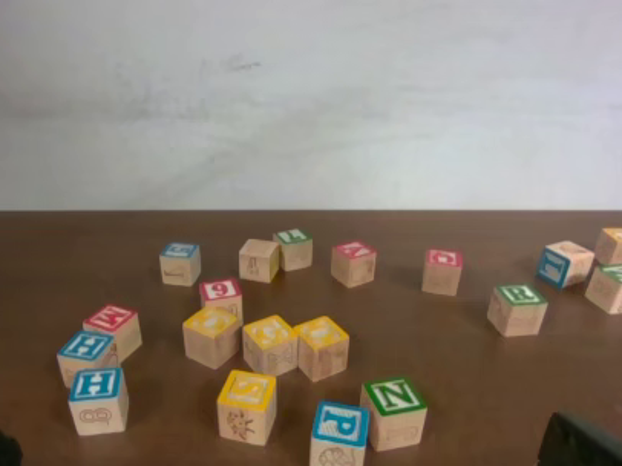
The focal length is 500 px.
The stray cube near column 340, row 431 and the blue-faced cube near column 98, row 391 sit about 14.8 cm from each other.
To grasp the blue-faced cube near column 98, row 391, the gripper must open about 3.4 cm.
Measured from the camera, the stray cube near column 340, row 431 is 27.8 cm away.
